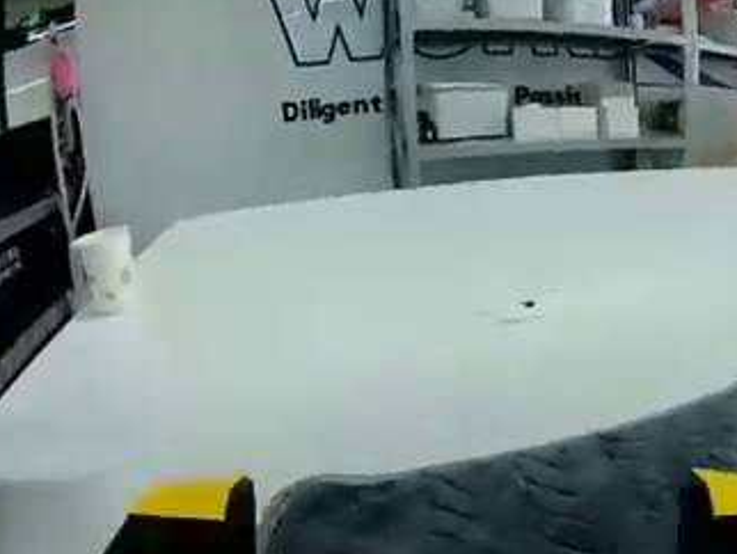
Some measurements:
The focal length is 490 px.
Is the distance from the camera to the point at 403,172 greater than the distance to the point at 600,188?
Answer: Yes.
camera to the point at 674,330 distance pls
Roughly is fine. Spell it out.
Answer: Thirty-two centimetres.
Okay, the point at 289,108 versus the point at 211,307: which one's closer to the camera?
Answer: The point at 211,307.
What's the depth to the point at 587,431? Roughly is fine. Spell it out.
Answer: Twenty-four centimetres.
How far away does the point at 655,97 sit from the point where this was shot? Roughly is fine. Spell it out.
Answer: Two hundred forty-nine centimetres.
